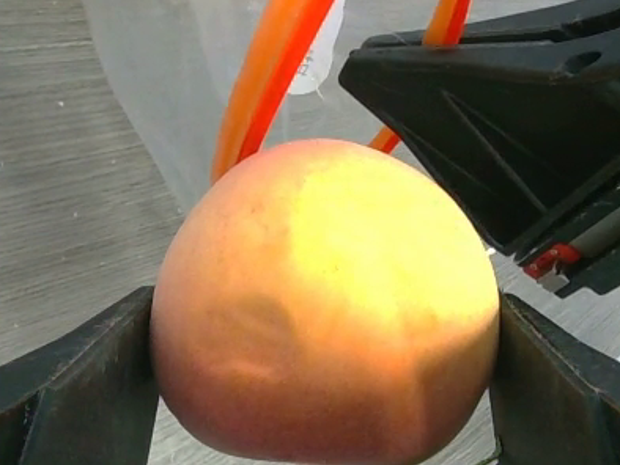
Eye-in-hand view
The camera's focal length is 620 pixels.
<question>Judge whether the surface at column 391, row 404 lies more than 20 cm away from the camera. True or false?</question>
<answer>False</answer>
<question>Judge whether the surface at column 570, row 146 lies more than 10 cm away from the camera. True or false?</question>
<answer>True</answer>
<question>Judge whether the surface at column 302, row 22 lies more than 9 cm away from the camera. True or false?</question>
<answer>True</answer>
<question>Judge whether the surface at column 483, row 106 lies more than 10 cm away from the camera. True or false?</question>
<answer>True</answer>
<question>Judge whether the surface at column 104, row 398 lies more than 5 cm away from the camera. True or false?</question>
<answer>True</answer>
